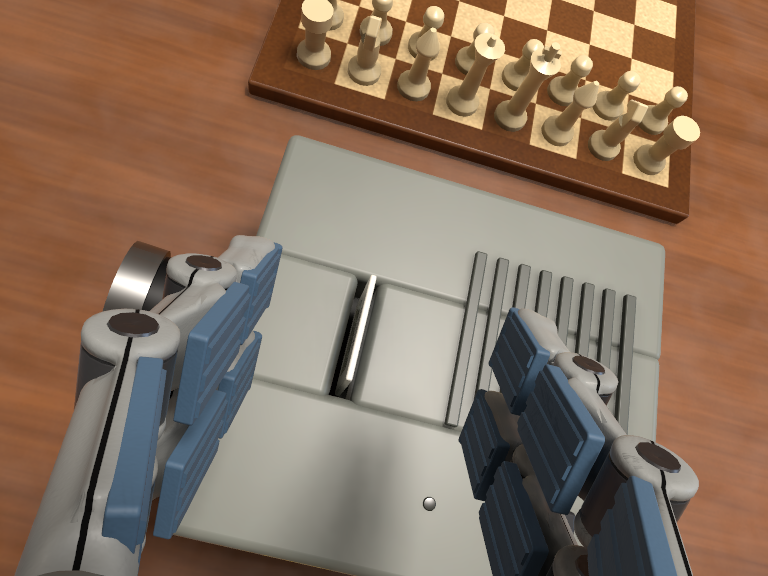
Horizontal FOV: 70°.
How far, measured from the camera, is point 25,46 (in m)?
0.400

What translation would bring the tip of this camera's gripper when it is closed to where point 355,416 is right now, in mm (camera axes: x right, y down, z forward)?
(-11, 34, 104)

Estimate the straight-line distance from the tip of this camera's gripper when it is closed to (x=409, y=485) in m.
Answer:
0.118

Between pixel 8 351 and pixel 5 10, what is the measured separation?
10.17 inches

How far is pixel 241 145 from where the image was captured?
15.97 inches

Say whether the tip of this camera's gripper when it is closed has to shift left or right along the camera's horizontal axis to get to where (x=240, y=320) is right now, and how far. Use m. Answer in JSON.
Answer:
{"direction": "left", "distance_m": 0.029}

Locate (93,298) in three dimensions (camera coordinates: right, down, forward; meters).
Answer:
(-0.186, 0.007, 0.353)

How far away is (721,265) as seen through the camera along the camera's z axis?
0.449 m

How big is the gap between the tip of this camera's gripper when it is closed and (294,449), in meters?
0.112

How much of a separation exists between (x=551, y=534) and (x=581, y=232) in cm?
21.6

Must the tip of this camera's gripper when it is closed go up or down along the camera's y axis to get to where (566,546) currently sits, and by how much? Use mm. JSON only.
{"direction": "down", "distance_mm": 29}

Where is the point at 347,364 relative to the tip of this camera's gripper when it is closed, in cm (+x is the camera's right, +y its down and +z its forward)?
(-1.4, 1.0, 9.9)

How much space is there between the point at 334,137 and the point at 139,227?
0.156m

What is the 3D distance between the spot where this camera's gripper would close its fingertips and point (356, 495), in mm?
115

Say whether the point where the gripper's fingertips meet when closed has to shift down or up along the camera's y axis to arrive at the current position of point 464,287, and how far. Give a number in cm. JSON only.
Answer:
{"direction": "up", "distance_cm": 2.4}

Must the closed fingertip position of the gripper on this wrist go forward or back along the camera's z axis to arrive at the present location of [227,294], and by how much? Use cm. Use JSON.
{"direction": "back", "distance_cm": 3.4}

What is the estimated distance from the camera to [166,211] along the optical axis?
1.246ft

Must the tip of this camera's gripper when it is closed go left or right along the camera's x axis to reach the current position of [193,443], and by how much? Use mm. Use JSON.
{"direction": "left", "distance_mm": 36}

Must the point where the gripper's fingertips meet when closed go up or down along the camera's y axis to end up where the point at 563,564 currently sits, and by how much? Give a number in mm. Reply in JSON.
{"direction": "down", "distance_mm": 30}

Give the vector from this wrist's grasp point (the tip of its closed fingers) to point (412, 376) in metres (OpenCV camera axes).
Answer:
(0.016, 0.018, 0.114)
